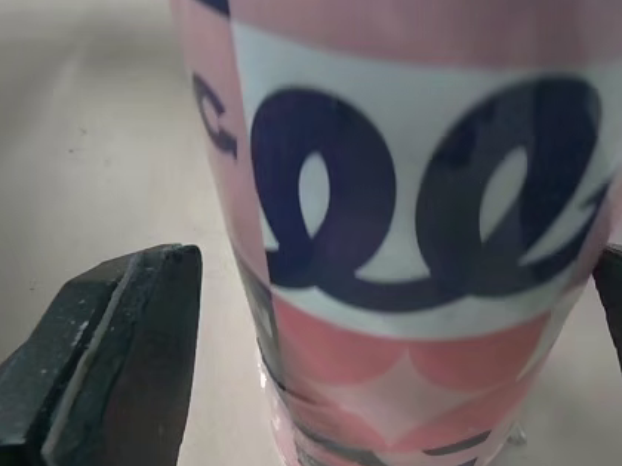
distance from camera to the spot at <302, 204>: 2.5 in
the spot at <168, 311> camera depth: 3.1 in
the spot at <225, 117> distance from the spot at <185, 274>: 1.2 in
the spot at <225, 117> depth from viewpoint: 2.5 in
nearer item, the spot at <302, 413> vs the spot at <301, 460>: The spot at <302, 413>
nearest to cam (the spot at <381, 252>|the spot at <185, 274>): The spot at <381, 252>
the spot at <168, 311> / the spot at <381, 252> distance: 1.3 in
